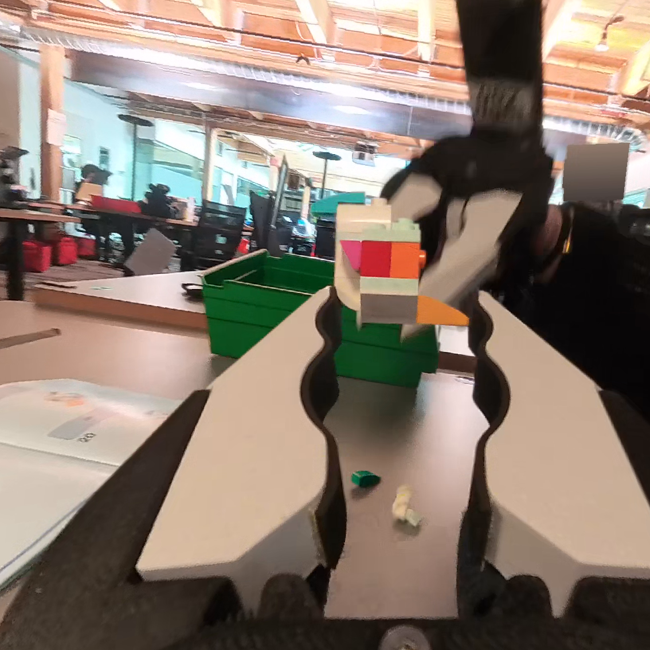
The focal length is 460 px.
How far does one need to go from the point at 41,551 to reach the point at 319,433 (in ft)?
0.73

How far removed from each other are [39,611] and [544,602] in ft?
0.21

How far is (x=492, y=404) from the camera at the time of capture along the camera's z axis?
0.10 metres

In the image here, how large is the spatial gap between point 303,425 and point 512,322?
5.9 cm

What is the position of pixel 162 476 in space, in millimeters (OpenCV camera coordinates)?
(-25, 25, 80)

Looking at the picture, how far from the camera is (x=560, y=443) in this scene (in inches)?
2.93

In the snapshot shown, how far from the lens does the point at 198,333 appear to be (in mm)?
726

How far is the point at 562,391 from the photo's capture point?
8.5cm

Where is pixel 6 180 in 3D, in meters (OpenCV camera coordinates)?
(-1.880, -0.873, 3.319)

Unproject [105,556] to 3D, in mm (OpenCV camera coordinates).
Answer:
(-29, 32, 69)

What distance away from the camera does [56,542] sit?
72 mm

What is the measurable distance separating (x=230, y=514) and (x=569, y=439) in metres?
0.06

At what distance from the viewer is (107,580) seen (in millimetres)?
66

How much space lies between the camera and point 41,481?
295 millimetres

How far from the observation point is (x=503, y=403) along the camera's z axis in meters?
0.09

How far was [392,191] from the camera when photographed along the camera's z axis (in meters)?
0.26
